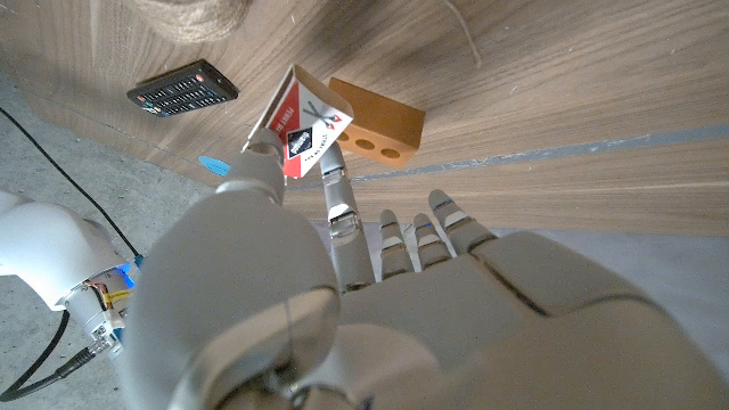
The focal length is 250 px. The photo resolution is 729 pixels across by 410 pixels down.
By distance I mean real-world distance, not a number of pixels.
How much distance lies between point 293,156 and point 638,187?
0.377 meters

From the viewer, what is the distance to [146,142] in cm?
59.1

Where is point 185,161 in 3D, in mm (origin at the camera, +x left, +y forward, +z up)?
(446, 650, 120)

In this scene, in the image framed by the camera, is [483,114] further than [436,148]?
No

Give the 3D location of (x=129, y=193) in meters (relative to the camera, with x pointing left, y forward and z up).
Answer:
(0.674, 0.744, 0.051)

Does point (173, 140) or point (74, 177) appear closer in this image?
point (173, 140)

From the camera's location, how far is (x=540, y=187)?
0.335 meters

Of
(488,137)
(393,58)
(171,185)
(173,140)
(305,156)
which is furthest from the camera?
(171,185)

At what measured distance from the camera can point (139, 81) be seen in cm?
33.7

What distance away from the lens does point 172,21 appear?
0.442ft

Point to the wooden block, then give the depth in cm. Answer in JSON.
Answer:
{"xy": [376, 120], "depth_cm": 24.4}

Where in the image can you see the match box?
[299, 123]

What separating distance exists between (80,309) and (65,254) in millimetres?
54

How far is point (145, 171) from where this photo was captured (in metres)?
0.772

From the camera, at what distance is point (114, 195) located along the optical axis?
721mm

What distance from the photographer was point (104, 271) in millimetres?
278

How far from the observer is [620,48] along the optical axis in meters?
0.157

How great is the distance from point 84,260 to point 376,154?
32.8cm

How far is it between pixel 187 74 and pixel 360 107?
0.191 meters
